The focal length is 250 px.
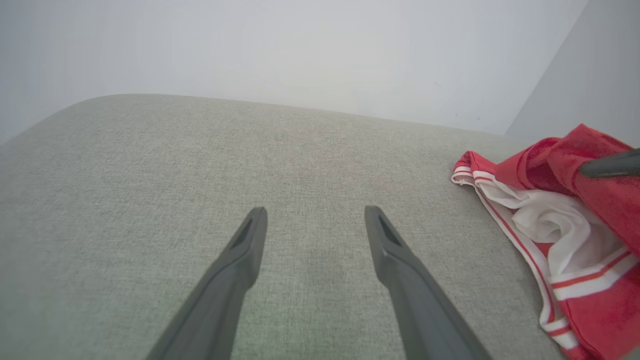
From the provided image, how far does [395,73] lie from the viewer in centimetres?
56.0

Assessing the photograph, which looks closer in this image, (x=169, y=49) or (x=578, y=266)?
(x=578, y=266)

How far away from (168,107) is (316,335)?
1.104 ft

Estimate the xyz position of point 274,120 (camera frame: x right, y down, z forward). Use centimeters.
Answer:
(-6.2, -7.0, 32.5)

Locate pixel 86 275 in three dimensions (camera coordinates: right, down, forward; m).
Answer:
(-0.152, 0.066, 0.149)

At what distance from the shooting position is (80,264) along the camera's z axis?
15.4cm

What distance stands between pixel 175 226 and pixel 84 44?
0.549 metres

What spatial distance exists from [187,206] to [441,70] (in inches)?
23.62

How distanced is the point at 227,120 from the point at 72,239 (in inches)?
7.70

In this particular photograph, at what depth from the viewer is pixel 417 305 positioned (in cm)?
6.6

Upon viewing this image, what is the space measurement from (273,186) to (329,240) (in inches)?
2.92

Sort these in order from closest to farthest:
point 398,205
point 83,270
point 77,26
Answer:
point 83,270, point 398,205, point 77,26

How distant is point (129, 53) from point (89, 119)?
0.938ft

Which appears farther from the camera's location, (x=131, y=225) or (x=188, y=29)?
(x=188, y=29)

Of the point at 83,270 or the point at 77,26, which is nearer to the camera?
the point at 83,270

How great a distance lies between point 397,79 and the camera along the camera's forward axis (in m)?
0.569

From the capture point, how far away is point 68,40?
0.450 m

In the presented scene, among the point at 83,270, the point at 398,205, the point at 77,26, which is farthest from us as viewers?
the point at 77,26

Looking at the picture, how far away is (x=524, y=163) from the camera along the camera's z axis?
191mm

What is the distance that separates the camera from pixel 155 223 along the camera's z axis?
183 mm

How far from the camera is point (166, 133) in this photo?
27.7cm

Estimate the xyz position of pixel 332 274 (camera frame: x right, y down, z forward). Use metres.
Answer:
(0.008, 0.069, 0.165)

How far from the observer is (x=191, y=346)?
2.02 inches
